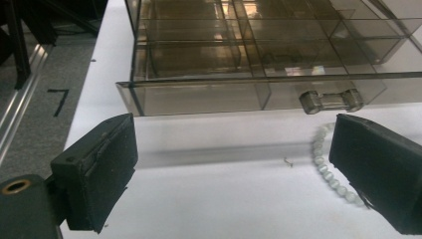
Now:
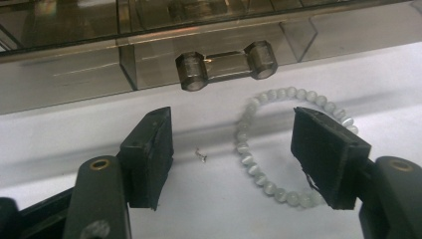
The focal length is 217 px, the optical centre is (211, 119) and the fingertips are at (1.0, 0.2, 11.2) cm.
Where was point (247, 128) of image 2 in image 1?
[321, 146]
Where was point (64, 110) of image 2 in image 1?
[183, 118]
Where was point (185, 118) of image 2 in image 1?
[273, 135]
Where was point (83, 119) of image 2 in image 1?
[197, 126]
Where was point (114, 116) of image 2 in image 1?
[220, 127]
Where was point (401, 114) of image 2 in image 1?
out of view
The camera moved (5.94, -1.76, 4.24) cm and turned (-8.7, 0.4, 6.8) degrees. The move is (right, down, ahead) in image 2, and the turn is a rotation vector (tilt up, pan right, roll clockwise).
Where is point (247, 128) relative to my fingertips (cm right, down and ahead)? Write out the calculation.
Same point in image 1: (321, 146)
Lens distortion: small
Without the rotation = (321, 146) rotated by (8.7, -0.4, -6.8) degrees = (319, 100)
Disparity in x = 319 − 247 = 72 px
Pixels from centre = 319 − 211 = 108 px
Depth = (focal length × move right − pixels from centre × move ahead) / disparity = (217 × 5.94 − 108 × 4.24) / 72 = (1288.98 − 457.92) / 72 = 831.06 / 72 = 11.5 cm
Right of the camera = (x − centre x) × depth / focal length = (247 − 211) × 11.5 / 217 = 1.9 cm
Down from the camera = (y − centre y) × depth / focal length = (128 − 119) × 11.5 / 217 = 0.5 cm
From the fingertips = (right, down, depth) − fingertips = (1.9, 0.5, 11.5) − (1.0, 0.2, 11.2) = (0.9, 0.3, 0.3) cm
Would the fingertips close on that exact spot? yes
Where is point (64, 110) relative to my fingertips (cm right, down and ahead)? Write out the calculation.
Same point in image 1: (183, 118)
Lens distortion: small
Without the rotation = (183, 118) rotated by (8.7, -0.4, -6.8) degrees = (179, 88)
Disparity in x = 179 − 64 = 115 px
Pixels from centre = 179 − 211 = -32 px
Depth = (focal length × move right − pixels from centre × move ahead) / disparity = (217 × 5.94 − (-32) × 4.24) / 115 = (1288.98 − (-135.68)) / 115 = 1424.66 / 115 = 12.4 cm
Right of the camera = (x − centre x) × depth / focal length = (64 − 211) × 12.4 / 217 = -8.4 cm
Down from the camera = (y − centre y) × depth / focal length = (110 − 119) × 12.4 / 217 = -0.5 cm
From the fingertips = (right, down, depth) − fingertips = (-8.4, -0.5, 12.4) − (1.0, 0.2, 11.2) = (-9.4, -0.7, 1.2) cm
Would the fingertips close on that exact spot? no
